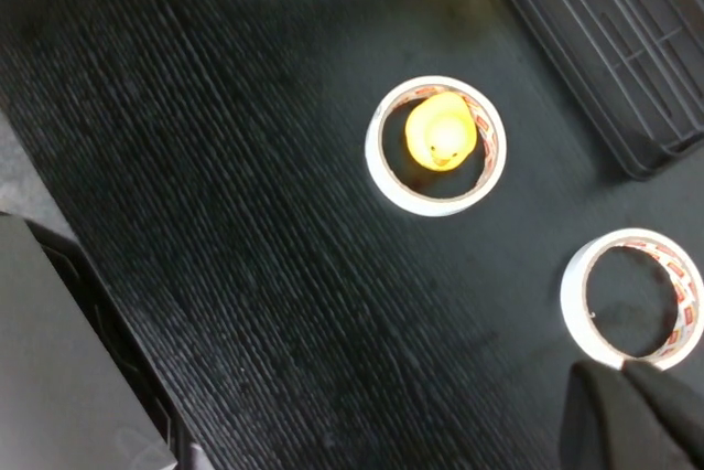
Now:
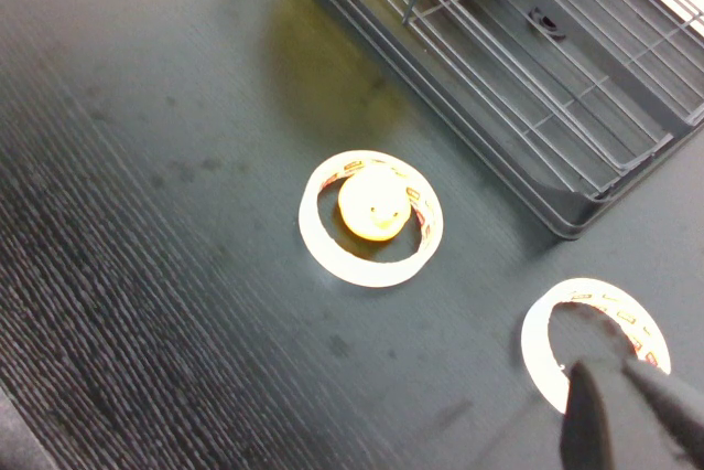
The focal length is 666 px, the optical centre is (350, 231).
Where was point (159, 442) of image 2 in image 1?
[224, 336]
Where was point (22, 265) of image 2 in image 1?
[118, 172]
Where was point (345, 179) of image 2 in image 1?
[416, 103]
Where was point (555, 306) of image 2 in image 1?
[606, 250]
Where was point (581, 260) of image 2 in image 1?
[646, 203]
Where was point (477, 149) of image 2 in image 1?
[563, 74]
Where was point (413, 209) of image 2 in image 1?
[481, 138]
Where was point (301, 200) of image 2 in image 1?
[368, 125]
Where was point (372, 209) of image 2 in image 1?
[432, 147]
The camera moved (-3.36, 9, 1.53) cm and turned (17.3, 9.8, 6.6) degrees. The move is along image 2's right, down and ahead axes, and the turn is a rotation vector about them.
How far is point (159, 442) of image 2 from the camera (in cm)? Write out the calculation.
Match in image 1: (224, 336)
Lens distortion: small
With the camera's turn undone = (224, 336) rotated by (-17.3, -9.8, -6.6) degrees = (107, 596)
Disparity in y = 596 - 442 = 154 px
Pixels from centre = 596 - 231 = 365 px
Depth = (focal length × move down - pixels from centre × move ahead) / disparity = (666 × 9 - 365 × 1.53) / 154 = (5994 - 558.45) / 154 = 5435.55 / 154 = 35.3 cm
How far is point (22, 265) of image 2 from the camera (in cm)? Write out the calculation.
Match in image 1: (118, 172)
Lens distortion: small
With the camera's turn undone = (118, 172) rotated by (-17.3, -9.8, -6.6) degrees = (-22, 417)
Disparity in y = 417 - 265 = 152 px
Pixels from centre = 417 - 231 = 186 px
Depth = (focal length × move down - pixels from centre × move ahead) / disparity = (666 × 9 - 186 × 1.53) / 152 = (5994 - 284.58) / 152 = 5709.42 / 152 = 37.6 cm
